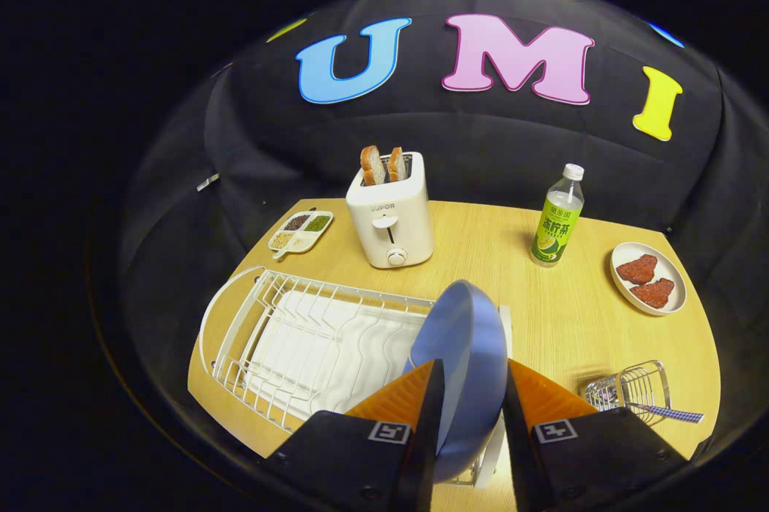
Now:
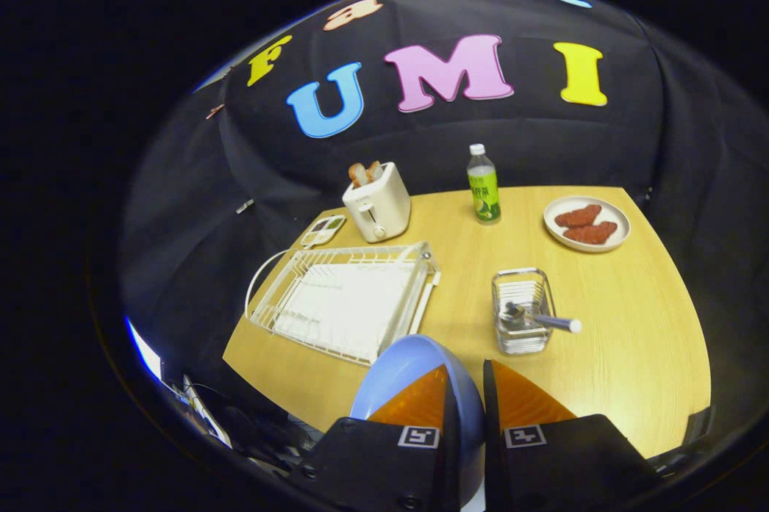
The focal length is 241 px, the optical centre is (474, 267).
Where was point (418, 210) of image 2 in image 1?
[441, 225]
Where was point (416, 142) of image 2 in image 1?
[448, 130]
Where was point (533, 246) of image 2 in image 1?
[601, 302]
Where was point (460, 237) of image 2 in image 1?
[512, 279]
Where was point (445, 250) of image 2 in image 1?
[496, 296]
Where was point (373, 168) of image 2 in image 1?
[396, 158]
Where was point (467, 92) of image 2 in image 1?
[537, 86]
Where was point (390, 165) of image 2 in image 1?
[417, 157]
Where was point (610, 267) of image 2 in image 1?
[669, 335]
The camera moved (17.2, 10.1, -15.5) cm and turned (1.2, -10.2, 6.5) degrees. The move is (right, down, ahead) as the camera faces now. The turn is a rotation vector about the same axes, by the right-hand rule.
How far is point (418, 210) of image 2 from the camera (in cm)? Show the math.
Same point in image 1: (441, 225)
Lens distortion: too large to triangulate
Depth by eye ~ 67.3 cm
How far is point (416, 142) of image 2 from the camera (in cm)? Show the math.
Same point in image 1: (448, 130)
Lens distortion: too large to triangulate
Depth by eye ~ 63.8 cm
